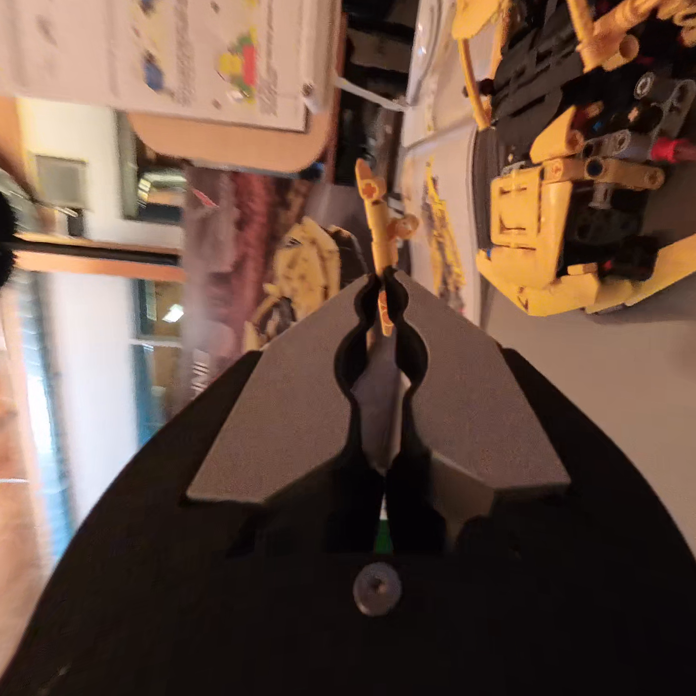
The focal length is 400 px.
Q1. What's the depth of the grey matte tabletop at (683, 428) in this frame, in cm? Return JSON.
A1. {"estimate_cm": 12}

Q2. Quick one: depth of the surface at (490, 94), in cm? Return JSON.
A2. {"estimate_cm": 18}

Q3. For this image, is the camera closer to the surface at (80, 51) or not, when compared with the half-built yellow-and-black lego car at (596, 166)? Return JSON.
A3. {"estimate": false}

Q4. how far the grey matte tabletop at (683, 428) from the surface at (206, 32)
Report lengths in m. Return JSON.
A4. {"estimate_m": 0.50}

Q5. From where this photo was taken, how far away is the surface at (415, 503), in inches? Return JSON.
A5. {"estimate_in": 9}

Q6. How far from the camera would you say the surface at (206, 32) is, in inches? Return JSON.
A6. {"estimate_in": 15}

